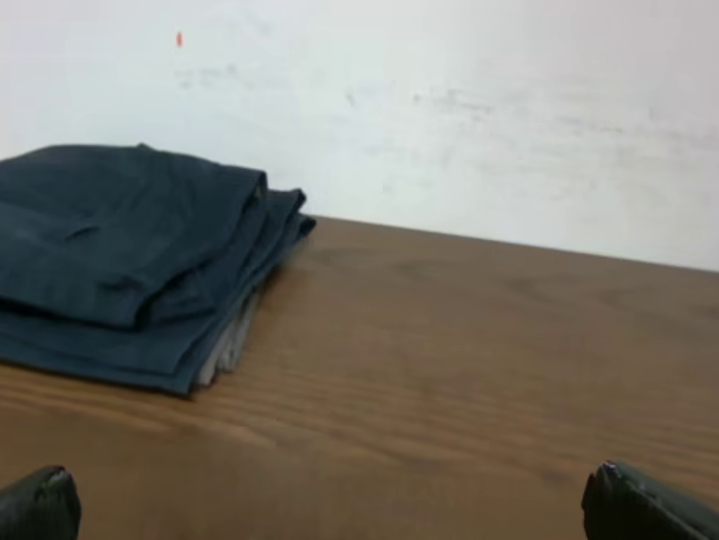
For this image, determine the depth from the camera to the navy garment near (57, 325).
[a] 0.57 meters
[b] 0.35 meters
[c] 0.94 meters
b
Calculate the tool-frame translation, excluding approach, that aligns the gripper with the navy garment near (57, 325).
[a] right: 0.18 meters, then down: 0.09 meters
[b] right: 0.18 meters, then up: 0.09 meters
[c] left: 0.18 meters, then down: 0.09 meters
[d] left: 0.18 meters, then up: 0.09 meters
c
